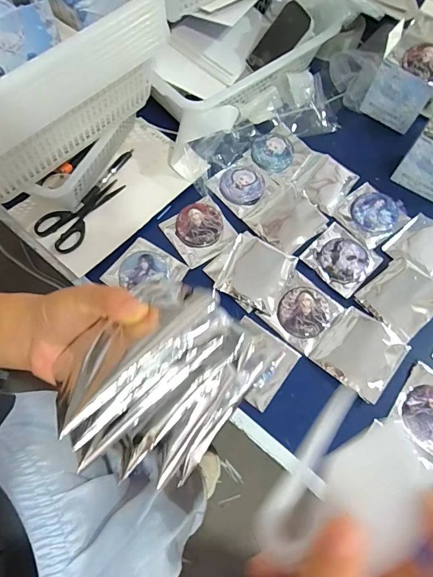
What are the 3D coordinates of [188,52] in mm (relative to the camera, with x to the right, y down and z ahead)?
(-49, -412, 642)

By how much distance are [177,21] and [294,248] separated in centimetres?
42.5

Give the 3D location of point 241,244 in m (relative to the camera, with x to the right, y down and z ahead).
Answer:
(0.038, -0.067, 0.557)

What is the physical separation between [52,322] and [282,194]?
0.44 meters

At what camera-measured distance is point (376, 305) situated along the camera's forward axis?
0.53 meters

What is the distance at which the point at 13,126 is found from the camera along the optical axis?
38.6 centimetres

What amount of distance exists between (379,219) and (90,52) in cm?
46.8

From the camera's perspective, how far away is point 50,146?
0.47 meters

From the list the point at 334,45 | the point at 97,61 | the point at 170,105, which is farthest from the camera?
the point at 334,45

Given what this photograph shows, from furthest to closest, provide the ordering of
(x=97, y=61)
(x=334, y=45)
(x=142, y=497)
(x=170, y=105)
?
(x=334, y=45) > (x=170, y=105) > (x=142, y=497) > (x=97, y=61)

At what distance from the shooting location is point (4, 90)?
361 millimetres

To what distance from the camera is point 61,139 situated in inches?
18.64

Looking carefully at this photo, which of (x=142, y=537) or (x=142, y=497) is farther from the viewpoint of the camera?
(x=142, y=497)

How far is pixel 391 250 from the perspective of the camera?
583 millimetres

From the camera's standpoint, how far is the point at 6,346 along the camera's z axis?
253mm

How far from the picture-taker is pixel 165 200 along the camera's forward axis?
0.60 metres

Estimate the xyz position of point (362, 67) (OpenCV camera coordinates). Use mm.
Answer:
(279, -423, 706)

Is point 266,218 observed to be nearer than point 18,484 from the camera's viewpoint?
No

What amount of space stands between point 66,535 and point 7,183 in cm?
39.2

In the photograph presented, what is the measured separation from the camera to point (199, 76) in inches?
25.85

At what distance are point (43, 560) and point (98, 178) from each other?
1.670ft

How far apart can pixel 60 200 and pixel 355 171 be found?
19.44 inches

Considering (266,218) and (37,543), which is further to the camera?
(266,218)
